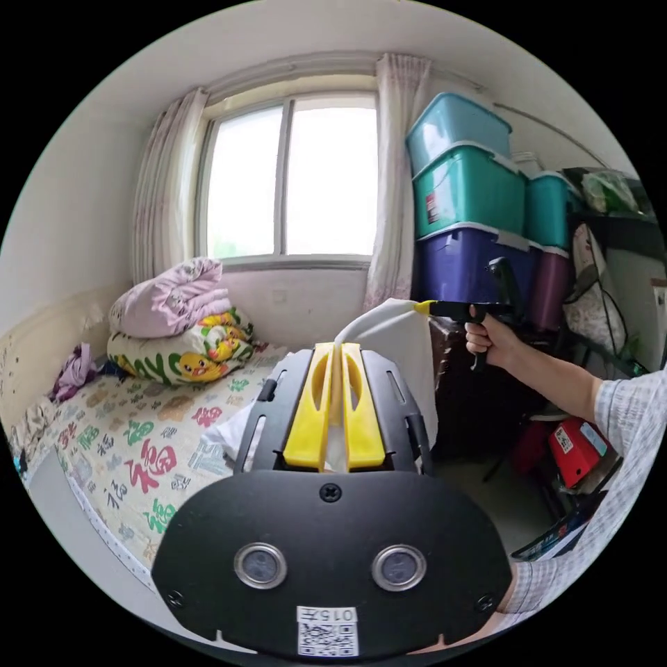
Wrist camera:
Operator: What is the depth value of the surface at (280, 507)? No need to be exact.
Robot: 0.04 metres
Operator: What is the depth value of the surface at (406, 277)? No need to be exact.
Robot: 0.88 metres
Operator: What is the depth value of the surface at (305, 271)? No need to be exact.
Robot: 1.08 metres
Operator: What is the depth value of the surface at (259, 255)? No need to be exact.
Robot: 1.26 metres
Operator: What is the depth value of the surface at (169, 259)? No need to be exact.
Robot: 0.98 metres
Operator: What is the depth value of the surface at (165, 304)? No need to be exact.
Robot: 0.58 metres
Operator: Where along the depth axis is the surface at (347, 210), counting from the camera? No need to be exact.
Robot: 1.12 metres
